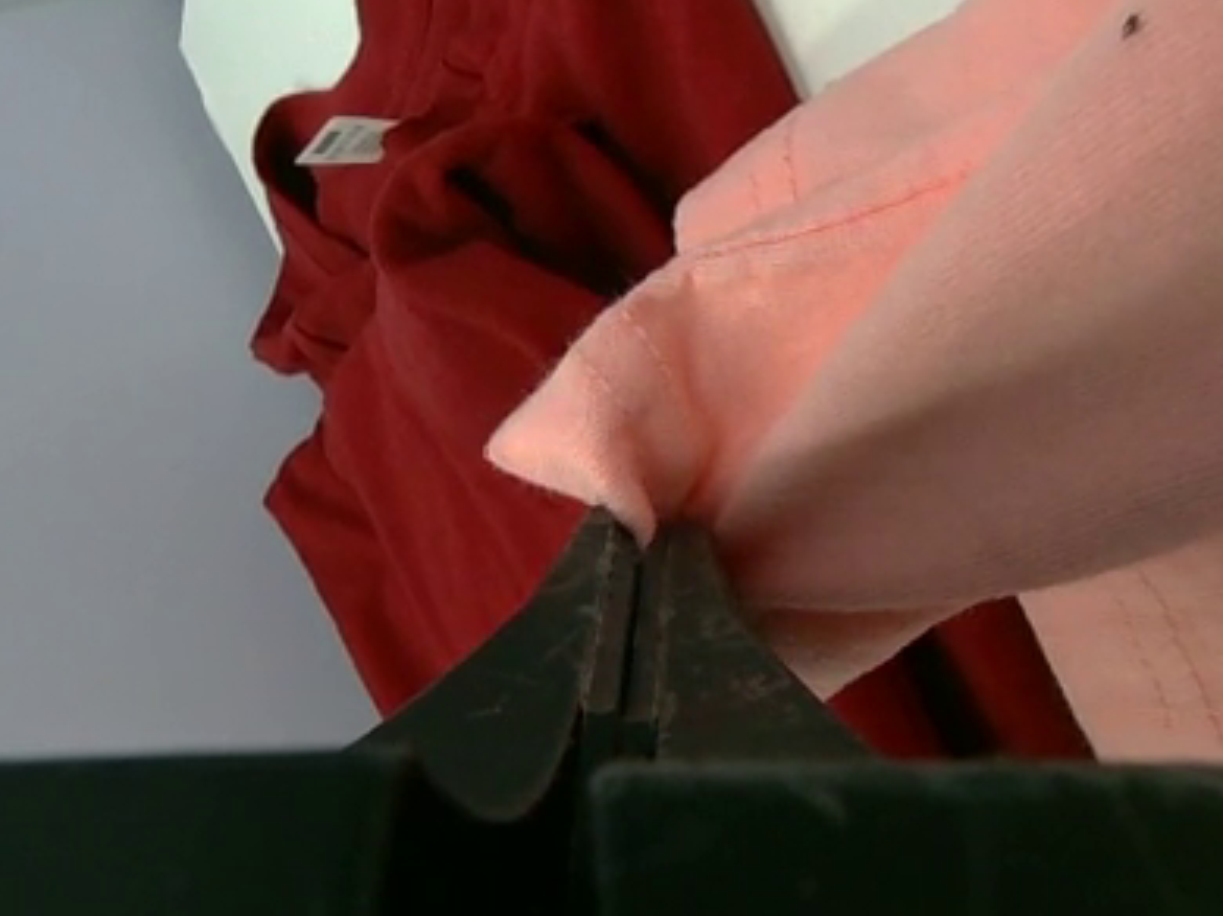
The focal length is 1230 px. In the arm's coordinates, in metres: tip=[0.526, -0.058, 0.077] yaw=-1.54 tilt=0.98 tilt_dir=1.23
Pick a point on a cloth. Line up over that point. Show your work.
Cloth: pixel (1221, 299)
Where the gripper would land: (926, 397)
Offset right in the image ≈ 0.046 m
Offset up in the image ≈ 0.041 m
Image right, in the arm's axes = (cos(yaw), sin(yaw)) = (cos(-1.54), sin(-1.54)) = (0.031, -1.000)
Image up, in the arm's axes = (-sin(yaw), cos(yaw)) = (1.000, 0.031)
Move = offset right * image right + offset up * image up = 0.046 * (0.031, -1.000) + 0.041 * (1.000, 0.031) = (0.042, -0.045) m
Target = tip + move = (0.526, -0.058) + (0.042, -0.045) = (0.568, -0.103) m
Length of the move = sqrt(0.042^2 + (-0.045)^2) = 0.062 m
Lined up to begin with (within 0.02 m)? 0.062 >= 0.02, so no
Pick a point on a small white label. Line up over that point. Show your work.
Small white label: pixel (352, 142)
Where the gripper would land: (926, 397)
Offset right in the image ≈ -0.171 m
Offset up in the image ≈ -0.015 m, ignoring height (the point only appears above the landing spot because of the viewpoint)
Image right, in the arm's axes = (cos(yaw), sin(yaw)) = (cos(-1.54), sin(-1.54)) = (0.031, -1.000)
Image up, in the arm's axes = (-sin(yaw), cos(yaw)) = (1.000, 0.031)
Move = offset right * image right + offset up * image up = -0.171 * (0.031, -1.000) + (-0.015) * (1.000, 0.031) = (-0.020, 0.171) m
Target = tip + move = (0.526, -0.058) + (-0.020, 0.171) = (0.506, 0.113) m
Length of the move = sqrt((-0.020)^2 + 0.171^2) = 0.172 m
Lined up to begin with (within 0.02 m)? 0.172 >= 0.02, so no
